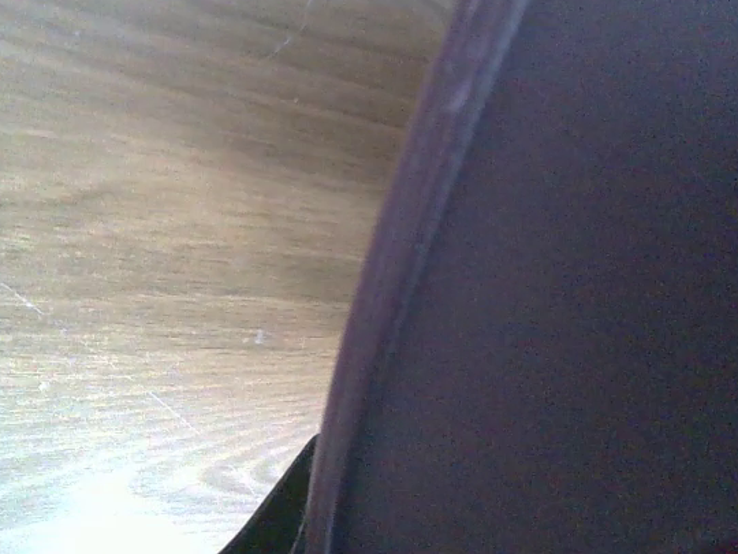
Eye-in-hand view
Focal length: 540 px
From the viewpoint of this photo, point (x=66, y=521) is 0.15 meters away.
The distance between the lens and point (x=316, y=316) is 0.18 meters.
The distance from the camera to point (x=66, y=406) is 0.15 meters.
Straight-line distance, point (x=216, y=33) to point (x=316, y=316): 0.09 meters.
